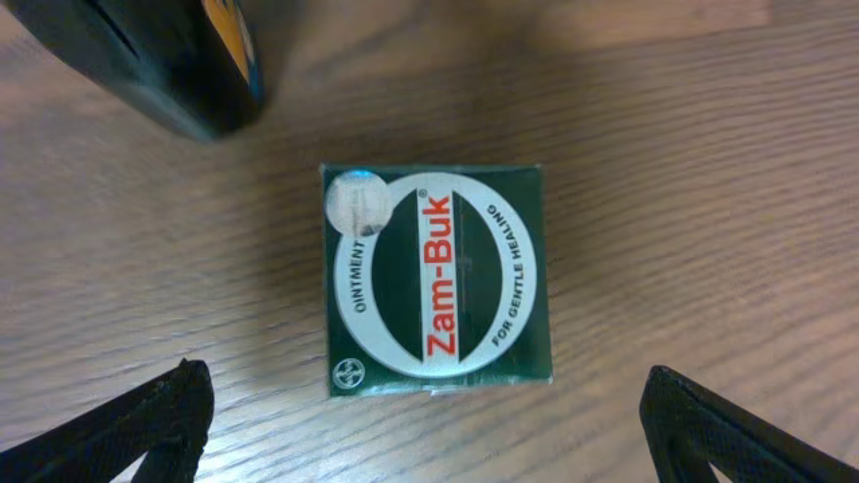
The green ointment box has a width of 59 millimeters.
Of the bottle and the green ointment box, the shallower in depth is the bottle.
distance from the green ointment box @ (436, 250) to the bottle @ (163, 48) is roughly 74 millimeters
